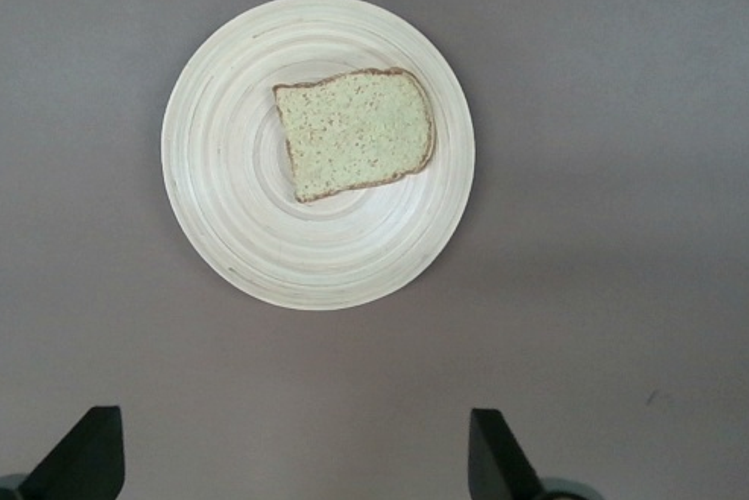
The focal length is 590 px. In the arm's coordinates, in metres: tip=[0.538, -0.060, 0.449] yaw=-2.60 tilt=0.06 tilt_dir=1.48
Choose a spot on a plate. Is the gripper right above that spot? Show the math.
Plate: at (339, 251)
Going straight down, the gripper lands at: (339, 221)
Error right in the image ≈ 0.000 m
Error up in the image ≈ -0.029 m
Image right, in the arm's axes = (cos(yaw), sin(yaw)) = (cos(-2.60), sin(-2.60)) = (-0.857, -0.516)
Image up, in the arm's axes = (-sin(yaw), cos(yaw)) = (0.516, -0.857)
Move = error right × image right + error up × image up = 0.000 × (-0.857, -0.516) + (-0.029) × (0.516, -0.857) = (-0.015, 0.025) m
Goal = tip + move = (0.538, -0.060) + (-0.015, 0.025) = (0.523, -0.035) m
Distance to move = √((-0.015)² + 0.025²) = 0.029 m
Lined up (within 0.02 m)? 0.029 ≥ 0.02, so no
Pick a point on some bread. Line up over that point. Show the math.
Bread: at (360, 129)
Going straight down, the gripper lands at: (339, 221)
Error right in the image ≈ 0.023 m
Error up in the image ≈ 0.092 m
Image right, in the arm's axes = (cos(yaw), sin(yaw)) = (cos(-2.60), sin(-2.60)) = (-0.857, -0.516)
Image up, in the arm's axes = (-sin(yaw), cos(yaw)) = (0.516, -0.857)
Move = error right × image right + error up × image up = 0.023 × (-0.857, -0.516) + 0.092 × (0.516, -0.857) = (0.028, -0.091) m
Goal = tip + move = (0.538, -0.060) + (0.028, -0.091) = (0.566, -0.151) m
Distance to move = √(0.028² + (-0.091)²) = 0.095 m
Lined up to begin with (within 0.02 m)? 0.095 ≥ 0.02, so no
